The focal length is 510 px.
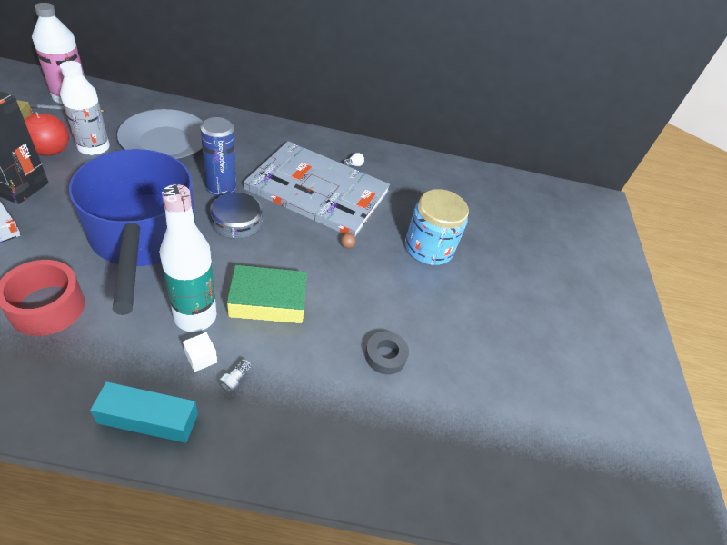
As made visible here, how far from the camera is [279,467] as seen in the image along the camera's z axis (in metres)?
0.62

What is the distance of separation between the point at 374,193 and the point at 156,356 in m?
0.48

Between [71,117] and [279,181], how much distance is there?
36.7 centimetres

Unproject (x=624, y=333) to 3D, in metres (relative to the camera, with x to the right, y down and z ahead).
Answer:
(0.434, 0.102, 0.848)

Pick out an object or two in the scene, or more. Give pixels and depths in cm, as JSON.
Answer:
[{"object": "block", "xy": [144, 411], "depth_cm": 60.3}, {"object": "sponge", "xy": [267, 293], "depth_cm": 74.0}, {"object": "pot", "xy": [126, 199], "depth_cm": 86.9}, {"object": "bottle", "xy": [83, 110], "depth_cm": 86.9}]

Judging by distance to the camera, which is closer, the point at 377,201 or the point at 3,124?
the point at 3,124

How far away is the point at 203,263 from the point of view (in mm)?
637

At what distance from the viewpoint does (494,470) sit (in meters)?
0.66

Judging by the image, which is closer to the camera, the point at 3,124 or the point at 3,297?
the point at 3,297

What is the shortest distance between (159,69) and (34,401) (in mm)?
763

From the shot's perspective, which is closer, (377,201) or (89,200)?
(89,200)

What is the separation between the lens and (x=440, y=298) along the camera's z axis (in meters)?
0.84

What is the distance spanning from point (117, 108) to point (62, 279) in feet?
1.54

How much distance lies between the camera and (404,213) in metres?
0.96

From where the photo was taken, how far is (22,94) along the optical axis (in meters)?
1.02

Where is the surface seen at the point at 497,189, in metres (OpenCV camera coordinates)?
(0.277, -0.172, 1.055)

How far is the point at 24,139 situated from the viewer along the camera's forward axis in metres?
0.79

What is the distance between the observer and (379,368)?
2.361 feet
